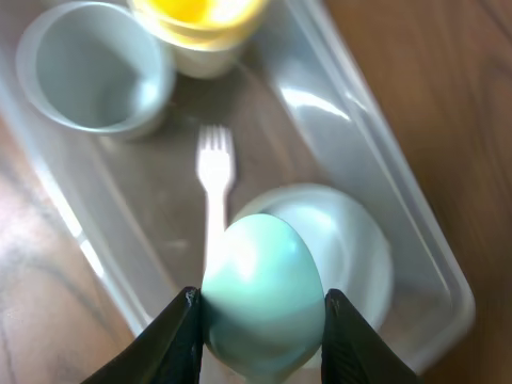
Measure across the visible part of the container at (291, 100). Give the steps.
Real span ~ 28.2 cm
Edge pixels: (81, 247), (360, 77)
Span in the image = sqrt((360 - 81)**2 + (247 - 77)**2) = 327 px
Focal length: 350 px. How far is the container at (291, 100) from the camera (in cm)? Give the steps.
Distance from the camera = focal length * real span / span in the image = 350 * 28.2 / 327 = 30.2 cm
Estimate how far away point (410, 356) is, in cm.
31.7
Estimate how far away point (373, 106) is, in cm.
32.2
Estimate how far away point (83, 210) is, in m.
0.273
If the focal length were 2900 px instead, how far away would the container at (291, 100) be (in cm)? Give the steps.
Distance from the camera = focal length * real span / span in the image = 2900 * 28.2 / 327 = 250.1 cm
